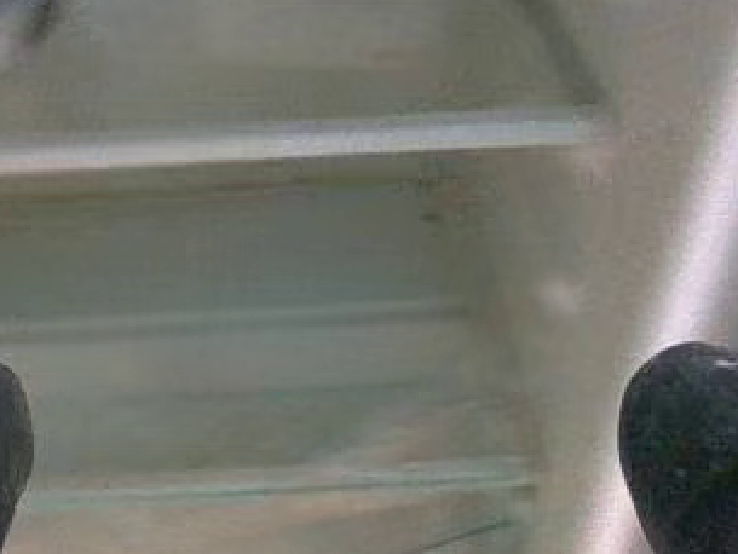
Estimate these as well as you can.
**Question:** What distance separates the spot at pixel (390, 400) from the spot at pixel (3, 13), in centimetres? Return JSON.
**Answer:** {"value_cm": 25.6}

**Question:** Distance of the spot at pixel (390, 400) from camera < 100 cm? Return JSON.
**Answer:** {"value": true}

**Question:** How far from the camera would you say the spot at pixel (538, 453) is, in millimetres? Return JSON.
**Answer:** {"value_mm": 417}

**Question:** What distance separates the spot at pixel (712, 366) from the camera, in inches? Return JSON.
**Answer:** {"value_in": 3.8}

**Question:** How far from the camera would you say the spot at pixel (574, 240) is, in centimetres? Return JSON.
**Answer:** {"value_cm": 36.9}

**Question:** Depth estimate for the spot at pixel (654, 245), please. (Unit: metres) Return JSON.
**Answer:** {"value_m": 0.296}

